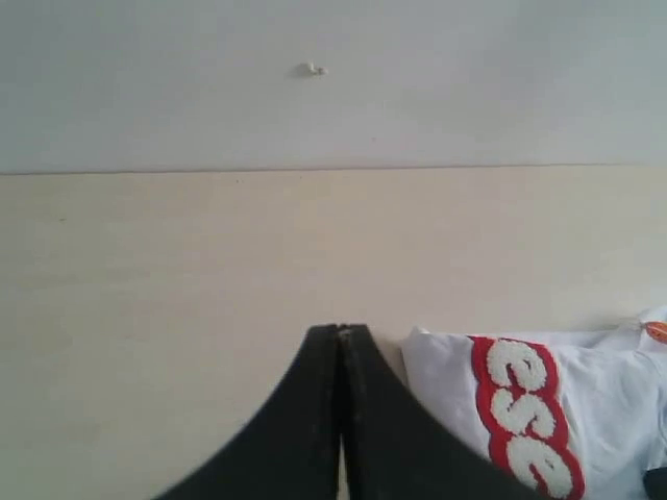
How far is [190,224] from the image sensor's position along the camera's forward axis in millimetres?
441

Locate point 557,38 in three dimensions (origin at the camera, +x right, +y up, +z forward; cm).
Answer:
(18.7, 15.7, 43.0)

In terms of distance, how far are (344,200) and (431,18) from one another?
7.38 inches

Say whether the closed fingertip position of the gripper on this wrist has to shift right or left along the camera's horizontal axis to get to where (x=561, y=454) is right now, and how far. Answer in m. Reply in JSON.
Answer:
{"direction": "right", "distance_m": 0.157}

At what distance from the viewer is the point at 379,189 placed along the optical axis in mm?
524

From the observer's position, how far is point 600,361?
41.7cm

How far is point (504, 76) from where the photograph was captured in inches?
17.98

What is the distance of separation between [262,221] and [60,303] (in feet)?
0.560

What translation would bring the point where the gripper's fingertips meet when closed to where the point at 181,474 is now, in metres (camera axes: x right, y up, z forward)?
(-0.099, -0.130, 0.219)

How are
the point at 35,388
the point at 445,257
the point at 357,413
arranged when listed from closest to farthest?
the point at 357,413 < the point at 35,388 < the point at 445,257

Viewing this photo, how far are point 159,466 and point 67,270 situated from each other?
0.527 ft

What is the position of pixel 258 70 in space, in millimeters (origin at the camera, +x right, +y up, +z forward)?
(-55, 118, 387)

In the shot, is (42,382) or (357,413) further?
(42,382)

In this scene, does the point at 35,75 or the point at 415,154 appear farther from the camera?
the point at 415,154

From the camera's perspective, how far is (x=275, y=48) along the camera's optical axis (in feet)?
1.221

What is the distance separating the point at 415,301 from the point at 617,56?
28.7cm

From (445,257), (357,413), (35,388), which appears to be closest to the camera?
(357,413)

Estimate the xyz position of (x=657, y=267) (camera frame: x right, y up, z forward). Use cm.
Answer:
(35.9, -4.5, 57.2)

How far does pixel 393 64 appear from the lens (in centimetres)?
41.2

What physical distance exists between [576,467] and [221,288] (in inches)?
11.36

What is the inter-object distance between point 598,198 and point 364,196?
0.298 metres

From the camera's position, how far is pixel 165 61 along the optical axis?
0.361 metres

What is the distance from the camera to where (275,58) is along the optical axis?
1.249 ft

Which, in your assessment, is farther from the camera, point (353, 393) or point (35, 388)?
point (35, 388)

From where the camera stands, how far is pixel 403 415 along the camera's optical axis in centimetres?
7.8

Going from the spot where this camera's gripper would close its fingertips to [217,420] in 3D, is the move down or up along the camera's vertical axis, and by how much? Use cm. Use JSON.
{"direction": "down", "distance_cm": 10.4}

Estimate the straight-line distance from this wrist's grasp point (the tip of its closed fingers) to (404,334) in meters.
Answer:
0.331
